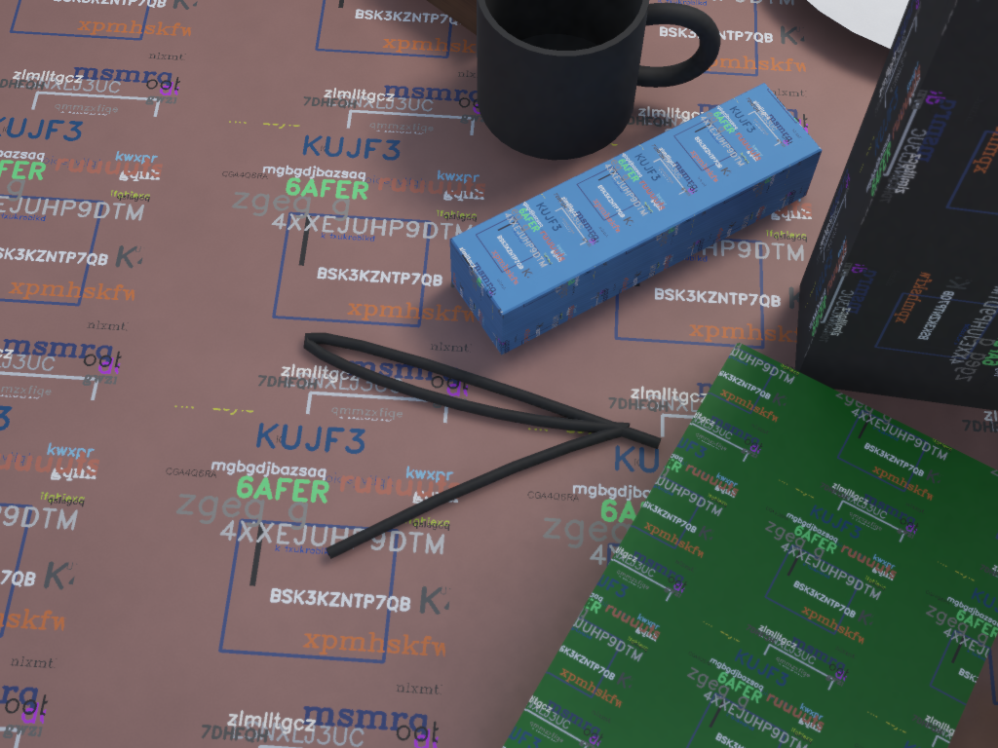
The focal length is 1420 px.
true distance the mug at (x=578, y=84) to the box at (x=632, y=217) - 67 mm
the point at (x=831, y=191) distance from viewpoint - 691 mm
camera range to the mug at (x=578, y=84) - 647 mm
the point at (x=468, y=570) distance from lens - 600 mm
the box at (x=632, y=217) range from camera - 637 mm
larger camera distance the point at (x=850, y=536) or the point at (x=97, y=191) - The point at (x=97, y=191)
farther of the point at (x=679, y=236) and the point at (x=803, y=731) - The point at (x=679, y=236)
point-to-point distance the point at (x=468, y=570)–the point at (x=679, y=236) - 180 mm
